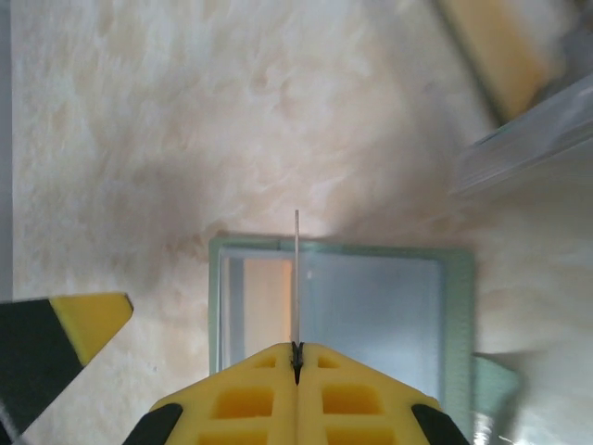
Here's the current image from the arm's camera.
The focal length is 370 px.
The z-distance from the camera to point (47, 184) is 47.0cm.
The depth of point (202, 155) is 25.6cm.
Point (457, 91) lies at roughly 14.6cm from the camera.
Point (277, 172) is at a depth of 20.9cm.
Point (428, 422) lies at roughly 5.8cm from the camera.
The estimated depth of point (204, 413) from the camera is 6.1cm.
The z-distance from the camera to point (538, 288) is 12.8cm.
